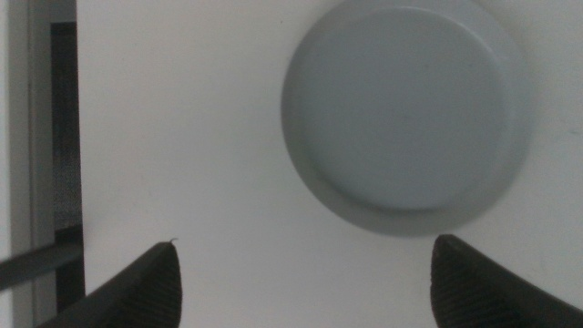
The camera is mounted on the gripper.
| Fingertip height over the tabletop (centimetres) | 19.9 |
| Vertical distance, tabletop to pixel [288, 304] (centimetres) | 0.0 |
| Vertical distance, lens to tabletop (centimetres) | 31.8 |
